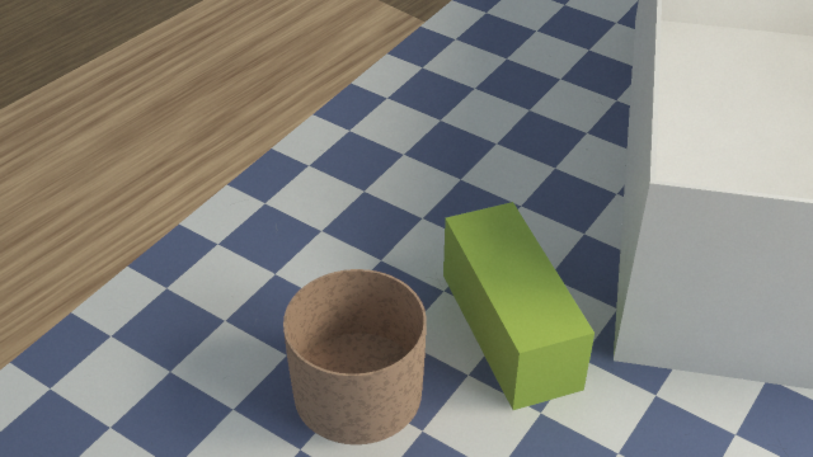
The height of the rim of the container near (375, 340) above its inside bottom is 39 mm.
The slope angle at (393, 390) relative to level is 89 degrees.
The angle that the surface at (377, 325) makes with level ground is 88 degrees.
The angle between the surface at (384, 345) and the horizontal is 1 degree.
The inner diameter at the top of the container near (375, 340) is 55 mm.
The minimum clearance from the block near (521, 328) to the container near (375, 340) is 31 mm.
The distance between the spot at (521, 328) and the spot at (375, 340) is 70 mm.
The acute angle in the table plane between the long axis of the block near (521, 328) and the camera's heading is 19 degrees.
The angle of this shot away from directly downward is 47 degrees.
